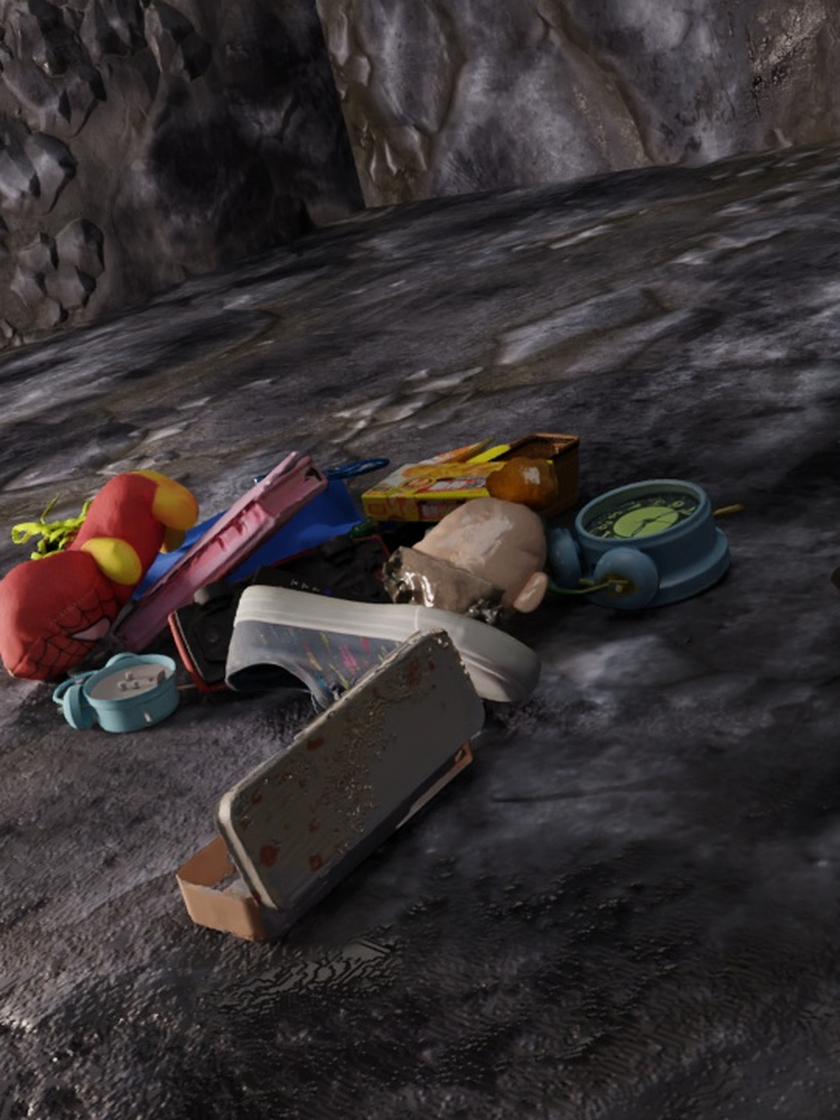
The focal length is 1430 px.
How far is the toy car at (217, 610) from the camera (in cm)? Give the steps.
Edges: (180, 659), (386, 547)
Real size ≈ 18.6 cm
Size in pixels = √((386 − 180)² + (659 − 547)²) = 234 px
Distance = focal length × real size ÷ size in pixels = 1430 × 18.6 ÷ 234 = 113.7 cm
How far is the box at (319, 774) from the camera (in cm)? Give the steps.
Edges: (191, 918), (467, 674)
Real size ≈ 22.3 cm
Size in pixels = √((467 − 191)² + (918 − 674)²) = 368 px
Distance = focal length × real size ÷ size in pixels = 1430 × 22.3 ÷ 368 = 86.7 cm
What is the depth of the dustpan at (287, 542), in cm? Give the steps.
Edges: (135, 594), (358, 499)
Real size ≈ 22.8 cm
Size in pixels = √((358 − 135)² + (594 − 499)²) = 242 px
Distance = focal length × real size ÷ size in pixels = 1430 × 22.8 ÷ 242 = 134.7 cm
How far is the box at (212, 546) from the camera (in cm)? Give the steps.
Edges: (115, 643), (315, 463)
Real size ≈ 22.6 cm
Size in pixels = √((315 − 115)² + (643 − 463)²) = 269 px
Distance = focal length × real size ÷ size in pixels = 1430 × 22.6 ÷ 269 = 120.1 cm
